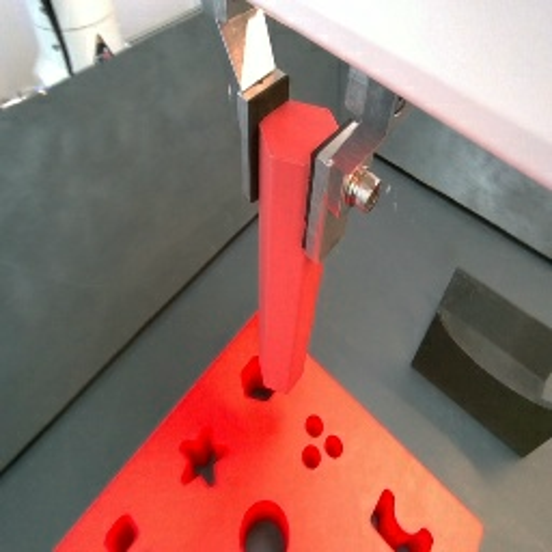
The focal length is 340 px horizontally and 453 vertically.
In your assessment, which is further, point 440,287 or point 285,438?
point 440,287

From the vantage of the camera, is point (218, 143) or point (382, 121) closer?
point (382, 121)

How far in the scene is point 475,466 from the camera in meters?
0.319

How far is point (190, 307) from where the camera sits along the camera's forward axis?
0.405 metres

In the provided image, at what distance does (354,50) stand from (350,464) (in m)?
0.249

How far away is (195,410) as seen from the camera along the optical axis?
291 millimetres

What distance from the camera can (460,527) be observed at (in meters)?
0.250

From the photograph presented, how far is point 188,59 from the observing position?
0.411 meters

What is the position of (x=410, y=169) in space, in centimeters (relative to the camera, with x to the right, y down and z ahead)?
(22.0, -12.8, 52.5)

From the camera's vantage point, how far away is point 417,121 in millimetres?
496

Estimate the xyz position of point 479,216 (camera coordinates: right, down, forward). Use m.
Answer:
(0.307, -0.068, 0.489)

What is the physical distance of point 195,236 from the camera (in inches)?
16.46

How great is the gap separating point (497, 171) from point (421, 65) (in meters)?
0.481

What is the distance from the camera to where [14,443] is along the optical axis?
12.12 inches

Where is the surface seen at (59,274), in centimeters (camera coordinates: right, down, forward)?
(-20.7, -0.3, 33.0)

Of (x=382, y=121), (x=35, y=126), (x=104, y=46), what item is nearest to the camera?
(x=382, y=121)

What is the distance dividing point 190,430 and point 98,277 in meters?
0.164

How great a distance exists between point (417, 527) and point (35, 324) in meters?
0.356

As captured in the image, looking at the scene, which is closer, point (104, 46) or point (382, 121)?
point (382, 121)

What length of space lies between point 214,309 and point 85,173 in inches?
6.90

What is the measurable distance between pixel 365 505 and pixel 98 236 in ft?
1.036

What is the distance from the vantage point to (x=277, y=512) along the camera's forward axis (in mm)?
264

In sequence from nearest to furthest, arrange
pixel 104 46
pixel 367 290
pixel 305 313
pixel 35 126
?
pixel 305 313 → pixel 35 126 → pixel 367 290 → pixel 104 46
